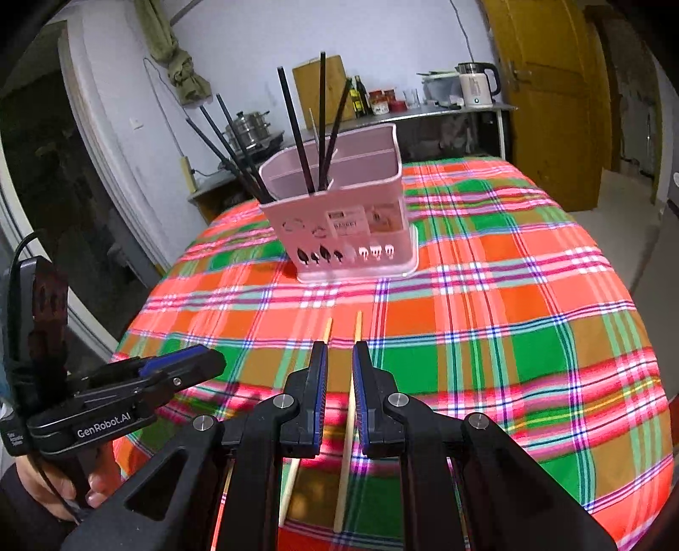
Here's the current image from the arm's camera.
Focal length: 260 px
- Camera-to-kettle at (478, 87) range? A rough figure will do. Don't use digits.
- eighty centimetres
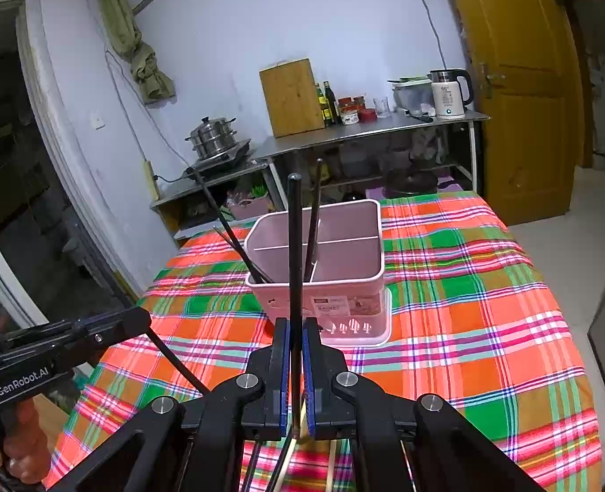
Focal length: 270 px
- Camera-to-point (247, 128) range? A rough figure will do. Don't use digits.
- one hundred fifty-nine centimetres
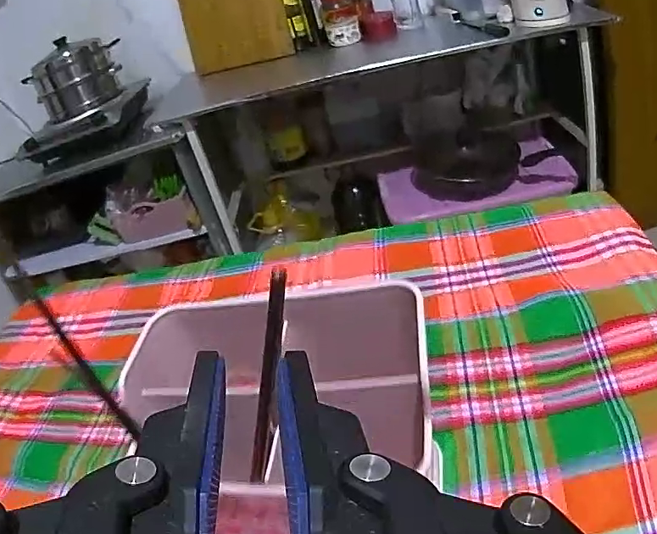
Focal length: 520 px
- Camera-to-point (444, 200) range? A rough figure will do. Don't use digits.
- one hundred thirty-three centimetres
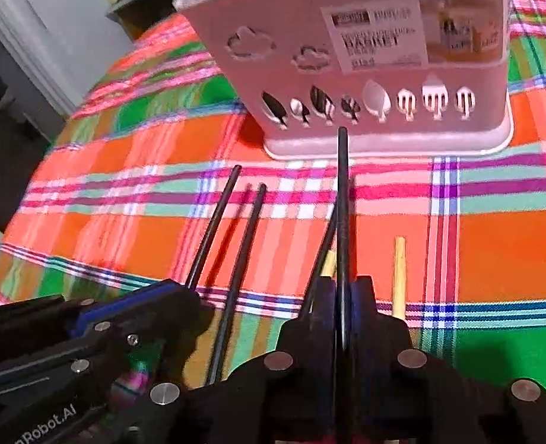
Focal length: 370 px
- Camera-to-point (471, 202) range? A rough figure will do. Don't use digits.
- fifteen centimetres
